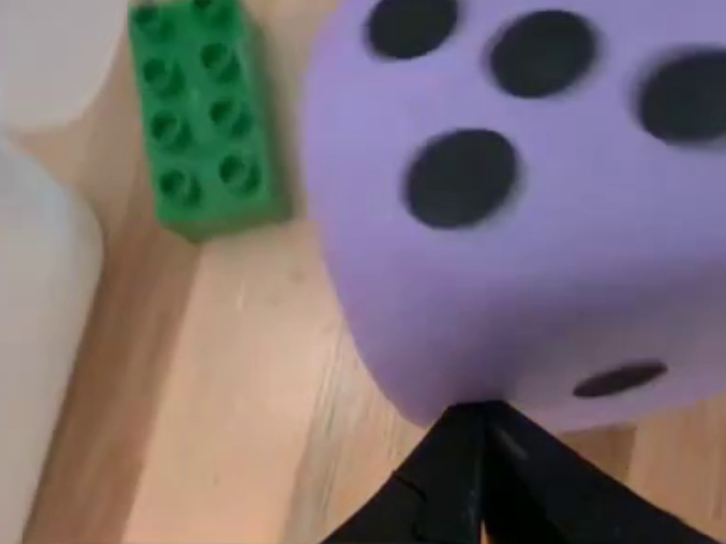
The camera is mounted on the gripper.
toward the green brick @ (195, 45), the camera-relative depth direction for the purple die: farther
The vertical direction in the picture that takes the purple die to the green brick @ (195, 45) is up.
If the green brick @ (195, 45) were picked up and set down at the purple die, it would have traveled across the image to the right.
